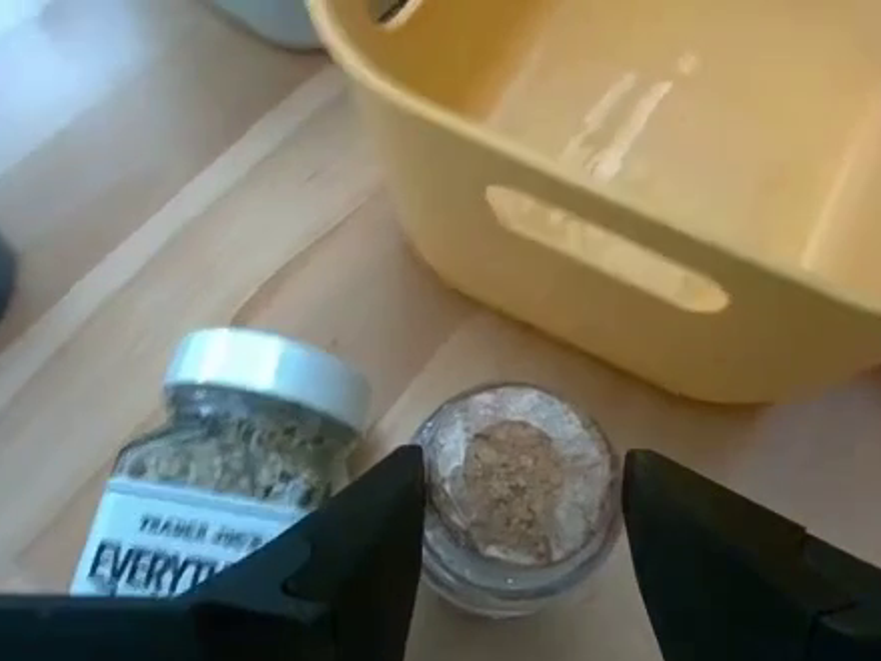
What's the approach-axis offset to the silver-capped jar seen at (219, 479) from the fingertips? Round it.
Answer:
1 cm
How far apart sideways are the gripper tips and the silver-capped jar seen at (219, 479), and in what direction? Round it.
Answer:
5 cm left
